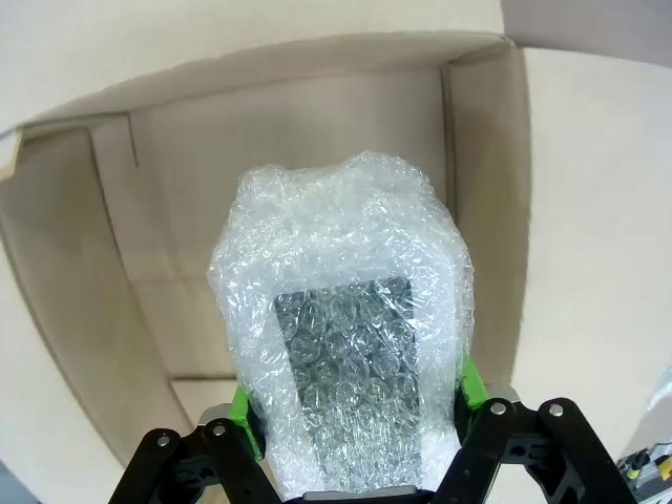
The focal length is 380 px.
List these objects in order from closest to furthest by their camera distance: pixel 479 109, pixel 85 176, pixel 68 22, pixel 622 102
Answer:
pixel 68 22 → pixel 622 102 → pixel 479 109 → pixel 85 176

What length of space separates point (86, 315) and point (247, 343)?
0.561ft

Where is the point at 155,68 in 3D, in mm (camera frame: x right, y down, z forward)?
(-55, -61, 102)

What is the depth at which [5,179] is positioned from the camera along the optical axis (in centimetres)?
14.2

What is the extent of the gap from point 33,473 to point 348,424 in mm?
291

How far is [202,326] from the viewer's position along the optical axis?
0.949 ft

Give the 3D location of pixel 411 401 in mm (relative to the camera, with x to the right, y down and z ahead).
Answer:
(27, 45, 114)

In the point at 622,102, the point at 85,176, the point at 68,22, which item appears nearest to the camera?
the point at 68,22

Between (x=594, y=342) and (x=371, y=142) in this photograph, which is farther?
(x=371, y=142)

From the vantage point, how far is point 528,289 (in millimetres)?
161

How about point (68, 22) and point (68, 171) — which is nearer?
point (68, 22)

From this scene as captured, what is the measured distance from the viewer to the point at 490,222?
188 millimetres

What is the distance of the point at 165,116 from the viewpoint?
21.8cm

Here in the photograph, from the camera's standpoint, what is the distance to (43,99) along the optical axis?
102 millimetres

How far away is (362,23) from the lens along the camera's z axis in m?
0.098

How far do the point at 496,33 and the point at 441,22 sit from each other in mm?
19

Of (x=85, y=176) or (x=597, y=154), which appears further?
(x=85, y=176)

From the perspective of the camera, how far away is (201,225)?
25.3 centimetres

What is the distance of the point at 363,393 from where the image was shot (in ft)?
0.370

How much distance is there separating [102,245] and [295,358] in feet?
0.662

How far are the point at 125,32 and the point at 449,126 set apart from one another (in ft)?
0.614

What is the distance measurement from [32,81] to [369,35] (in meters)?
0.121

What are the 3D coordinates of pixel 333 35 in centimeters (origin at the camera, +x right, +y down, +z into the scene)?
(0.2, -6.7, 10.0)
